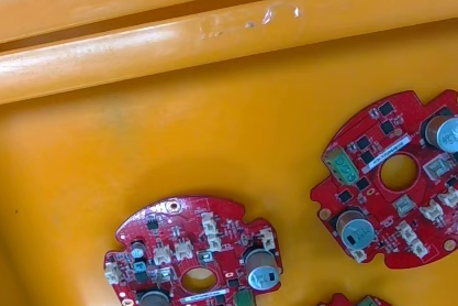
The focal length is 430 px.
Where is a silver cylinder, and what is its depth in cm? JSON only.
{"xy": [447, 133], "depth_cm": 19.4}
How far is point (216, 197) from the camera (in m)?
0.213
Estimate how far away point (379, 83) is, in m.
0.205
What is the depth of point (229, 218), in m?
0.216
